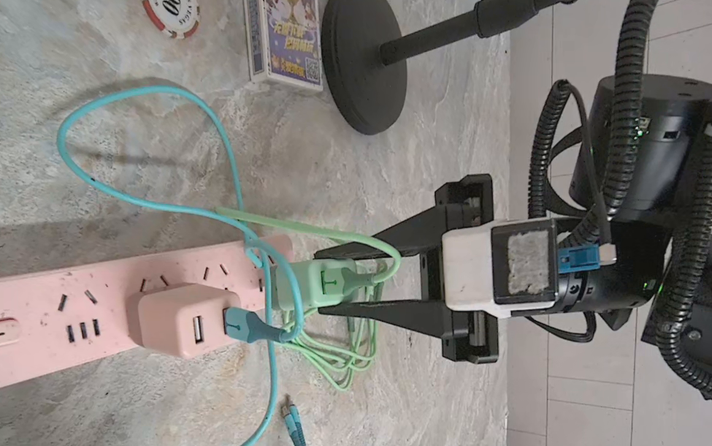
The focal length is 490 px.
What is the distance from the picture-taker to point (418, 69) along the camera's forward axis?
1.820 ft

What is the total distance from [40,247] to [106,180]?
0.05 meters

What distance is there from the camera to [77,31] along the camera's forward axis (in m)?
0.27

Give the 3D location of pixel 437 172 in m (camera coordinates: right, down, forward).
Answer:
(0.091, -0.047, 0.585)

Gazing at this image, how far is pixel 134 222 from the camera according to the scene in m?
0.28

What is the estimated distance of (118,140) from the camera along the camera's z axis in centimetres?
27.8

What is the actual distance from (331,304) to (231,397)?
96 mm

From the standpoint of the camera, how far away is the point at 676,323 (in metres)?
0.29

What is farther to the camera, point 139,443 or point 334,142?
point 334,142

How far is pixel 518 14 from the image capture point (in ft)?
1.27

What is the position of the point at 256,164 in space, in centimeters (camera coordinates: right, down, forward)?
(-7.2, -3.6, 36.1)

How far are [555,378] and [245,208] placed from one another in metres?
0.63

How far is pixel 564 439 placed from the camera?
767 mm

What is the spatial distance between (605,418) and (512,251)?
65.0cm

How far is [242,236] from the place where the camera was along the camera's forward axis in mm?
343

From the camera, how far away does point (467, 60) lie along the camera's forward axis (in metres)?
0.66

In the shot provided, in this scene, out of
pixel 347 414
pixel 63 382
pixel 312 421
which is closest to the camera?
pixel 63 382

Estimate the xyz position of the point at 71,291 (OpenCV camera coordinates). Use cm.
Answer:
(-13.4, 3.1, 22.1)

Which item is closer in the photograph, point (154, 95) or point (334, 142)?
point (154, 95)

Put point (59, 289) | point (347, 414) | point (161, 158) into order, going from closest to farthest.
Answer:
point (59, 289), point (161, 158), point (347, 414)

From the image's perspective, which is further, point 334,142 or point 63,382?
point 334,142

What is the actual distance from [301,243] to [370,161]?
0.12 m

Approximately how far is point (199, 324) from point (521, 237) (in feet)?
0.51
